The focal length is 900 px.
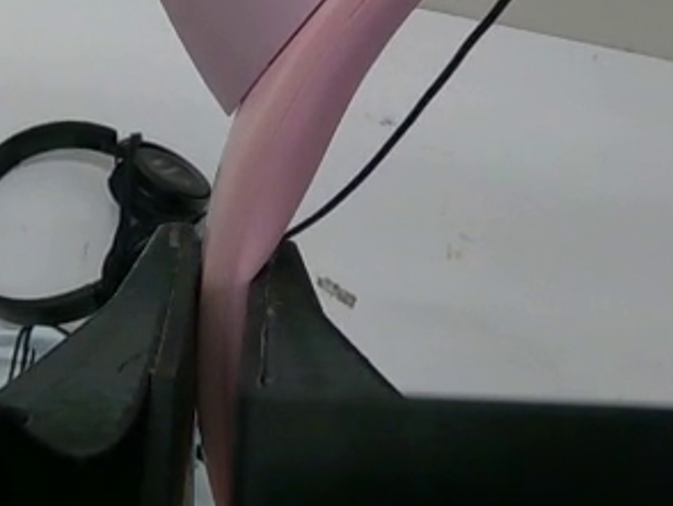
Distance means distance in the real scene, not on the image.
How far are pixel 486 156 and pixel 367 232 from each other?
0.134m

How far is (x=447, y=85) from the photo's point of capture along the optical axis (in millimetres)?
766

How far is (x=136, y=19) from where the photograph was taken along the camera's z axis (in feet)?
2.389

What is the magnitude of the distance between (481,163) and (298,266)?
62.0 cm

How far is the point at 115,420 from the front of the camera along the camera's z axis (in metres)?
0.072

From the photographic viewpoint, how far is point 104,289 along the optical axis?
1.774ft

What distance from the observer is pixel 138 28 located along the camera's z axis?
72.3cm

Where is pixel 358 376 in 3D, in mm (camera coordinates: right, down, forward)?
(2, 12, 88)

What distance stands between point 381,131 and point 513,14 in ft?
0.633

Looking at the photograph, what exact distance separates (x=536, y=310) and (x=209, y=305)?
0.568 meters

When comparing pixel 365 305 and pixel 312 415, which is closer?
pixel 312 415

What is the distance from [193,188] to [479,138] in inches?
10.25

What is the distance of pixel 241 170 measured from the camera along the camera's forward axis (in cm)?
12.2

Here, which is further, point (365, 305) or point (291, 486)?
point (365, 305)

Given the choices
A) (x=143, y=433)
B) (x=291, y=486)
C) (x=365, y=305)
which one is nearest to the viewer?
(x=291, y=486)

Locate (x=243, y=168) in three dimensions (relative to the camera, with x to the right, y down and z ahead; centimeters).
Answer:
(-1.3, -1.2, 12.2)

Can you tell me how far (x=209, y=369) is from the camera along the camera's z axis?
4.54 inches

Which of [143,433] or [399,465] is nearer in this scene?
[399,465]

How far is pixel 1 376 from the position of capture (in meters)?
0.534

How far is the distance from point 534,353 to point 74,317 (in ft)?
1.025

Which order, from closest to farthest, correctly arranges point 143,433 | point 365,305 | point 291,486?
point 291,486
point 143,433
point 365,305

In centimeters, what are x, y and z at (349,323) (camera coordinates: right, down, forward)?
(0.7, 4.7, 62.3)

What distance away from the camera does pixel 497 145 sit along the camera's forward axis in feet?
2.431
